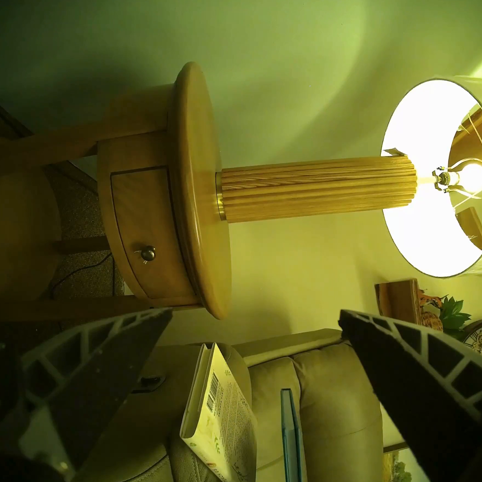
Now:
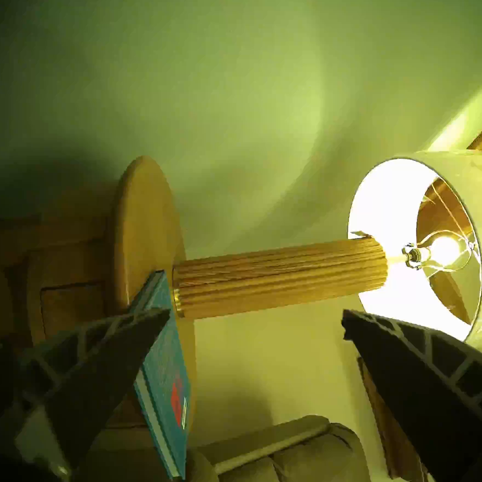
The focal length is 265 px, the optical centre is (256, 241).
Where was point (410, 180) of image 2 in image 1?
[449, 104]
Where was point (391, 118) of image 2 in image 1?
[433, 42]
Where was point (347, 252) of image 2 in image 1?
[379, 167]
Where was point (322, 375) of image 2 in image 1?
[339, 296]
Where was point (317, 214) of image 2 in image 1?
[350, 139]
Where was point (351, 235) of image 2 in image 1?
[384, 153]
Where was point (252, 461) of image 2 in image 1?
[274, 358]
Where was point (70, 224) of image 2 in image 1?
[133, 118]
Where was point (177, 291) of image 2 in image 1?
[219, 195]
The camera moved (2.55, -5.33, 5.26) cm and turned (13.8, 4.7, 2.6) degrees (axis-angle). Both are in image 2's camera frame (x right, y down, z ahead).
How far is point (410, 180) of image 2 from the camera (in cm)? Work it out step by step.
Same point in image 1: (449, 104)
Lens distortion: too large to triangulate
Estimated depth ≈ 65.9 cm
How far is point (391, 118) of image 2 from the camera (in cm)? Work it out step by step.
Same point in image 1: (433, 42)
Lens distortion: too large to triangulate
Estimated depth ≈ 66.1 cm
